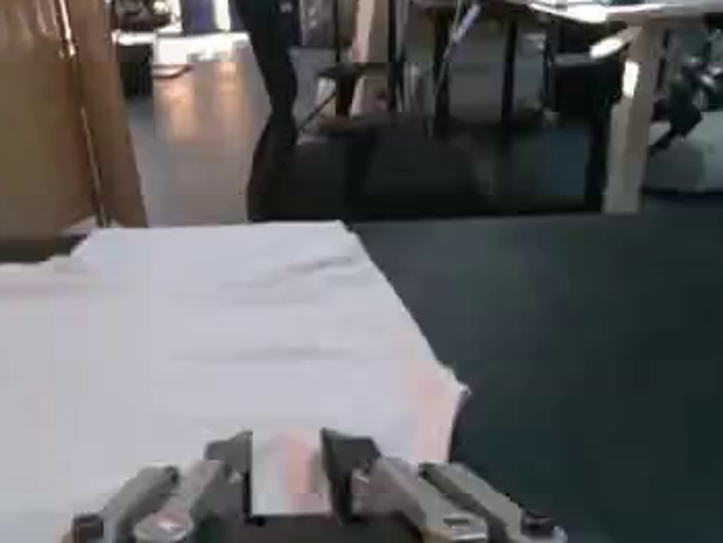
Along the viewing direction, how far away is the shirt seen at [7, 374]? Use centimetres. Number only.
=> 34.2
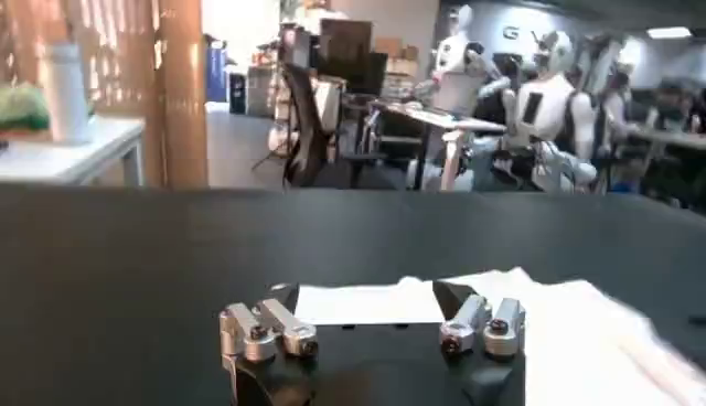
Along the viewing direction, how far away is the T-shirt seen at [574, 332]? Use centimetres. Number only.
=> 31.9
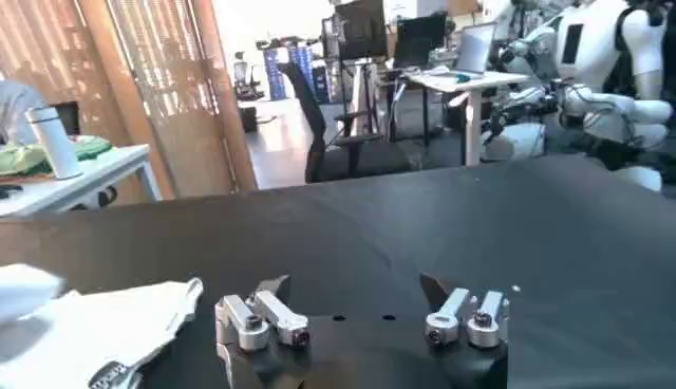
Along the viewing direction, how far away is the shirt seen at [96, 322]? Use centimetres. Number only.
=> 34.7
